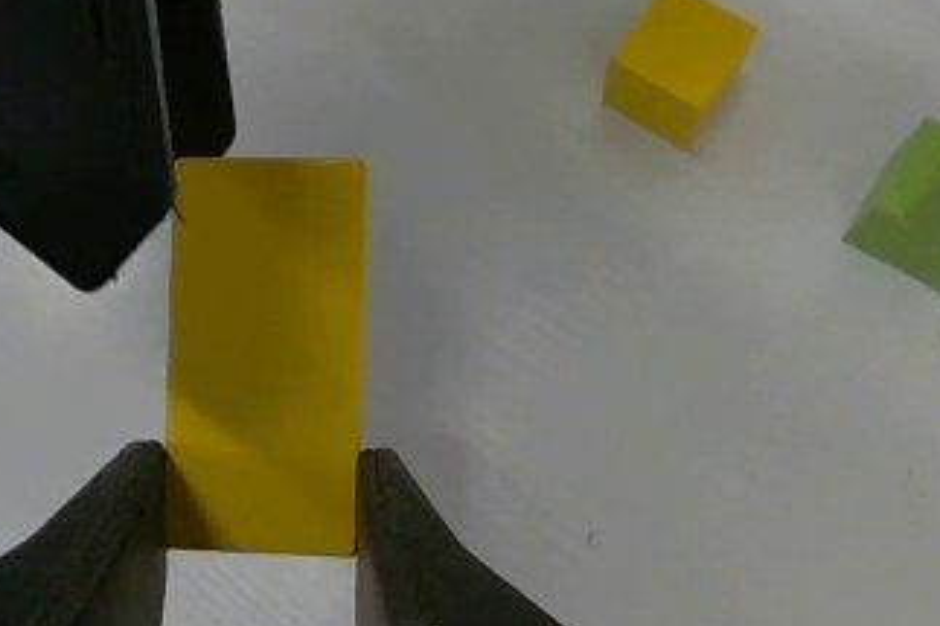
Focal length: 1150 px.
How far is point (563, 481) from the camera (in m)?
0.273
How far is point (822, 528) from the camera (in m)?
0.261
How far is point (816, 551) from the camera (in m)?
0.260
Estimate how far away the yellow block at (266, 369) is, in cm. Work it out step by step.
Real size ≈ 5.0 cm
Edges: (261, 551), (272, 158)
Size in the image = √((272 − 261)² + (551 − 158)²) = 393 px
Distance from the camera = focal length × real size / size in the image = 1150 × 5.0 / 393 = 14.6 cm
